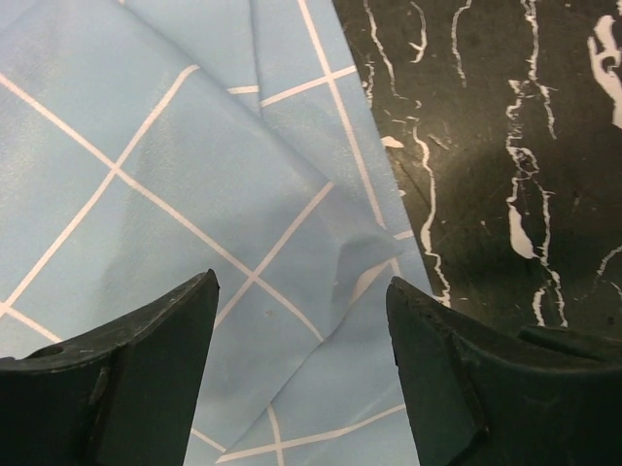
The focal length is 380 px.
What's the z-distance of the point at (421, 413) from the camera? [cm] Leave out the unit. 10.5
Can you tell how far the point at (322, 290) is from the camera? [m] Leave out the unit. 0.185
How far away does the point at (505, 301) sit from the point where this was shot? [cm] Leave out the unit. 18.3
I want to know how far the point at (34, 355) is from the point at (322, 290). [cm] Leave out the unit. 12.8
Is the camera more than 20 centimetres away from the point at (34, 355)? no
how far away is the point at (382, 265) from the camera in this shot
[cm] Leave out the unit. 18.4
